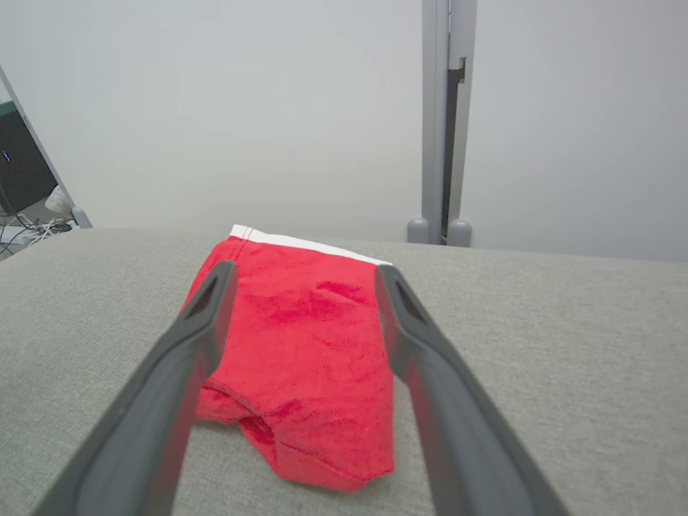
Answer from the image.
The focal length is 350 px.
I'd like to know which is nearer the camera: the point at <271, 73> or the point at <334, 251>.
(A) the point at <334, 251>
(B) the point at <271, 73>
(A) the point at <334, 251>
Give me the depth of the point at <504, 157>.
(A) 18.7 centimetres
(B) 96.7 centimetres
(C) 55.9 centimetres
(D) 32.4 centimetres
(C) 55.9 centimetres
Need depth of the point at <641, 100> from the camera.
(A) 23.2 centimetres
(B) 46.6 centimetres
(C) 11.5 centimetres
(B) 46.6 centimetres
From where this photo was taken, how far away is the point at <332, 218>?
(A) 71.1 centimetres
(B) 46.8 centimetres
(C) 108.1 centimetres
(A) 71.1 centimetres
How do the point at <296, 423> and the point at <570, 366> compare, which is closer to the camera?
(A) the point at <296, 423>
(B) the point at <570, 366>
(A) the point at <296, 423>
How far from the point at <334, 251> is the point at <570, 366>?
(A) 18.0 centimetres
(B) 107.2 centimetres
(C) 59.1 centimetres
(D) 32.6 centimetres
(A) 18.0 centimetres
